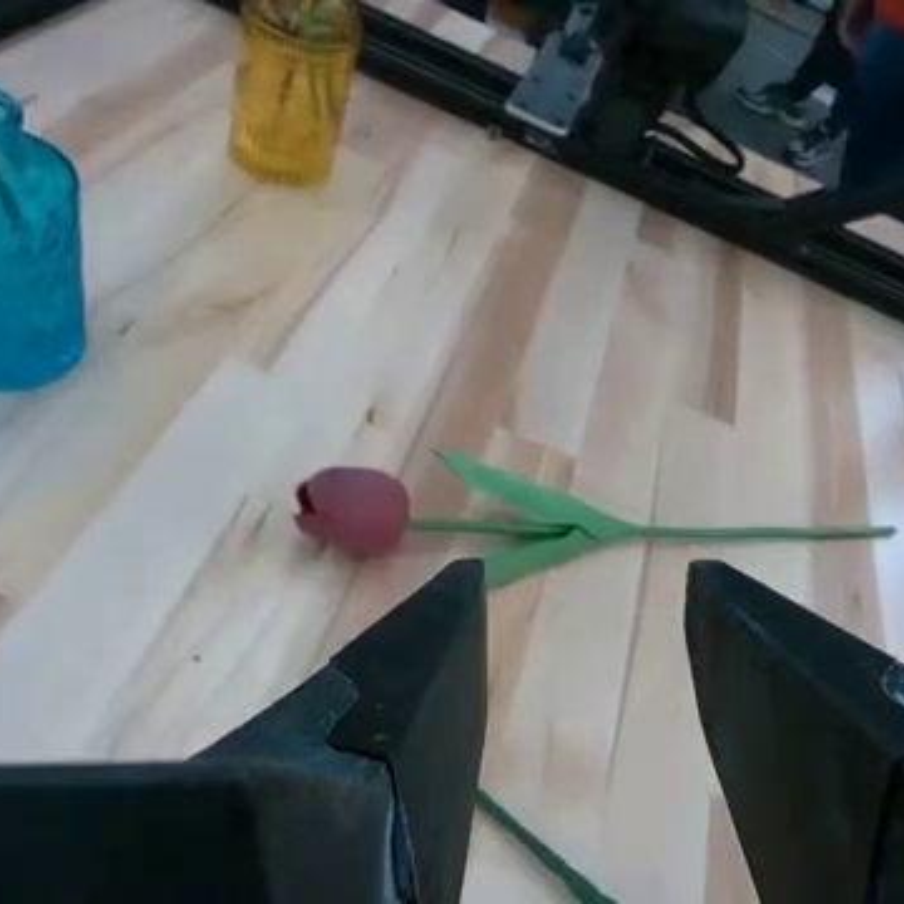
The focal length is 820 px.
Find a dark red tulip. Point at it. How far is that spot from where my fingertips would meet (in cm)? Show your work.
Where the fingertips would meet: at (588, 602), depth: about 11.0 cm
Dark red tulip: at (355, 511), depth: about 31.9 cm
Ahead = object depth - fingertip depth = 31.9 - 11.0 = 20.9 cm
Right of the fingertips: about -7.2 cm
Down from the fingertips: about 0.1 cm
Distance = sqrt(ahead^2 + right^2 + down^2) = sqrt(20.9^2 + (-7.2)^2 + 0.1^2) = 22.1 cm
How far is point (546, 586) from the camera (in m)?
0.36
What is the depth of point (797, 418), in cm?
51.3
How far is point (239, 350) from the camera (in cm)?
38.8
